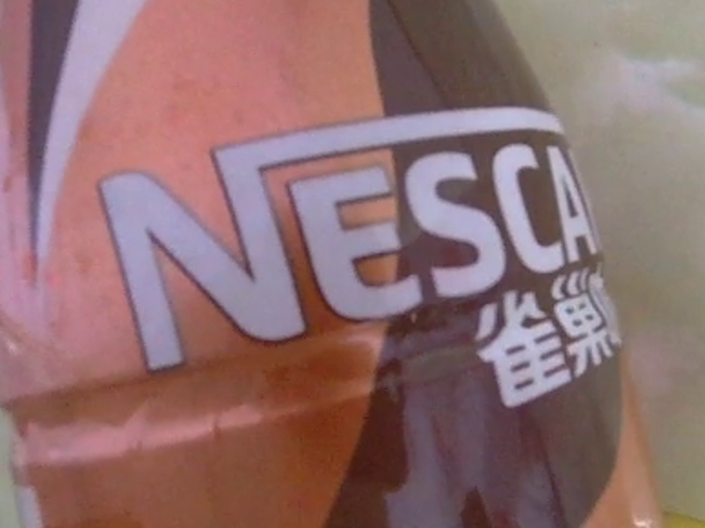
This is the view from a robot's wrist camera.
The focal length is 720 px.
Prompt: Can you estimate how far the surface at 445,357 is from the surface at 467,102? Tell me briefly.
Response: About 2.2 cm.

Prompt: Would the surface at 259,497 be more than 2 cm from the camera in this shot? Write 1 for yes and 0 for no.
Response: 1

Prompt: Give me the depth of the surface at 445,357. Tell me briefly.
Response: Close to 5.7 cm.

Prompt: What is the Euclidean distance between the surface at 259,497 and the surface at 483,6? Tell me briefly.
Response: Approximately 5.0 cm.

Prompt: depth of the surface at 467,102
Tell me briefly.
Response: 6.2 cm from the camera.

Prompt: In this picture, how far from the camera is the surface at 483,6? Tell me briefly.
Response: I'd estimate 7.0 cm.

Prompt: At what distance from the camera does the surface at 494,51 appear? Tell me briefly.
Response: About 6.7 cm from the camera.

